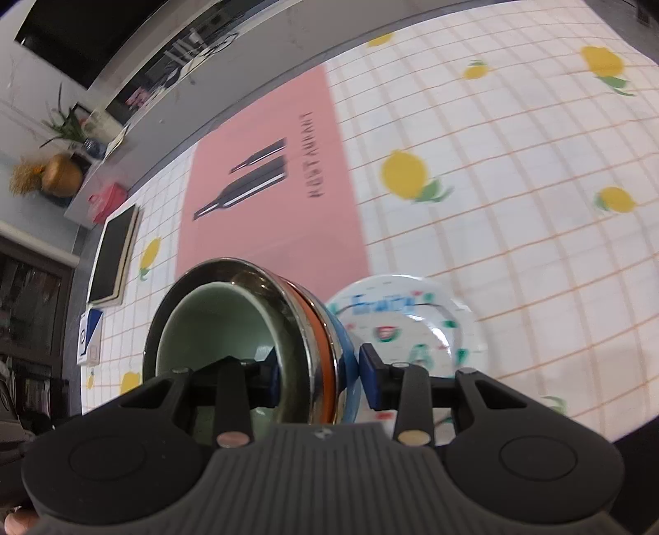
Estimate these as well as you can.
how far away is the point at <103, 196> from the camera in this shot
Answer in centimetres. In this image, the depth of the point at <103, 196> is roughly 158.2 centimetres.
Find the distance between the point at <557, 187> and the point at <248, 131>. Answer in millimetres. The point at <248, 131> lies at a distance from the point at <557, 187> of about 447 millimetres.
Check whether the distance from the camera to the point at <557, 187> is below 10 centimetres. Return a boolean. false
